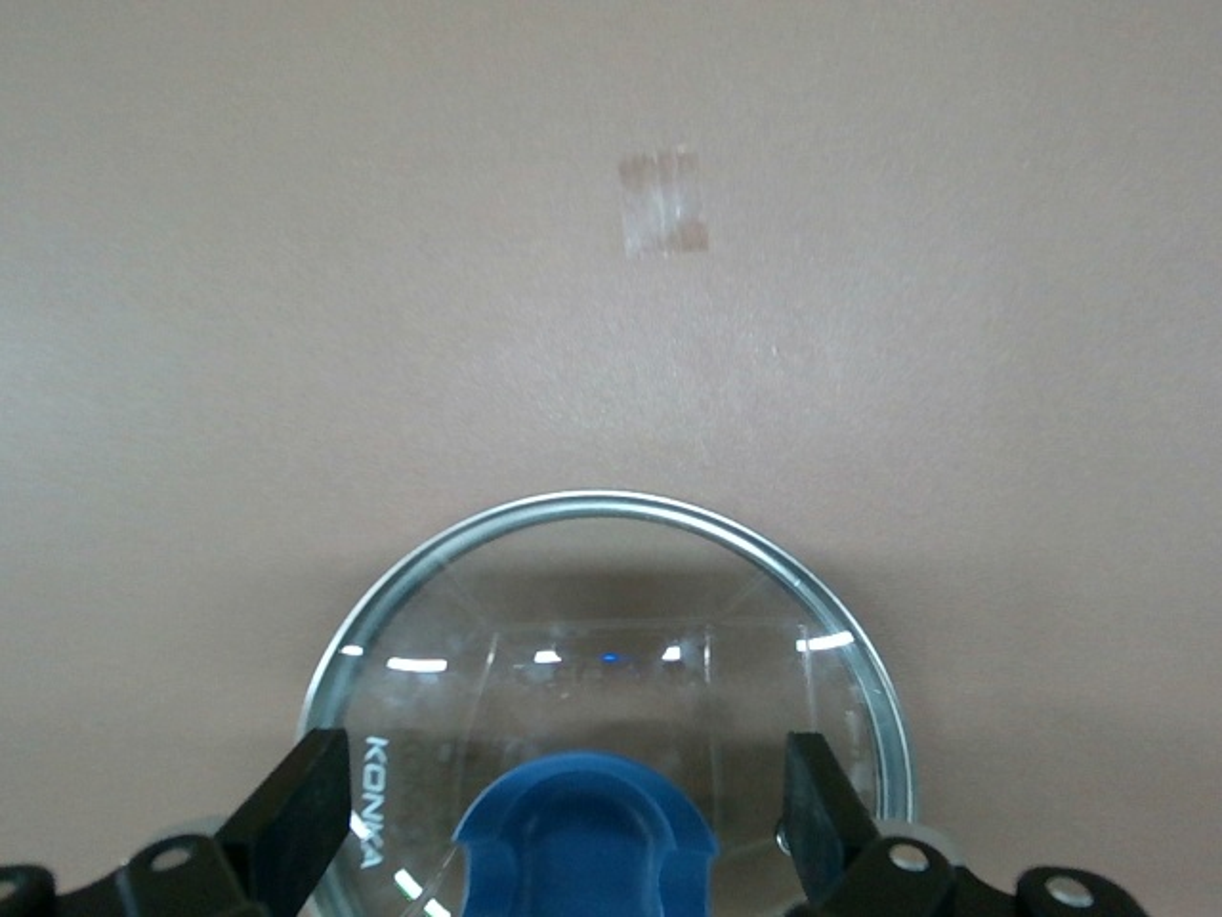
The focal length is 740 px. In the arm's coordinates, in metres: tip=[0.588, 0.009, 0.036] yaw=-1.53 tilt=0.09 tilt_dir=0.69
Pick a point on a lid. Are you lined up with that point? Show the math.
Lid: at (631, 625)
Where the gripper would land: (570, 746)
Gap right in the picture ~ 0.012 m
Gap up in the picture ~ 0.018 m
Picture right, in the arm's axes = (cos(yaw), sin(yaw)) = (cos(-1.53), sin(-1.53)) = (0.041, -0.999)
Picture up, in the arm's axes = (-sin(yaw), cos(yaw)) = (0.999, 0.041)
Move = gap right * picture right + gap up * picture up = 0.012 * (0.041, -0.999) + 0.018 * (0.999, 0.041) = (0.018, -0.011) m
New position = tip + move = (0.588, 0.009) + (0.018, -0.011) = (0.606, -0.002) m
Distance to move = sqrt(0.018**2 + (-0.011)**2) = 0.021 m
Lined up (within 0.02 m)? 0.021 >= 0.02, so no
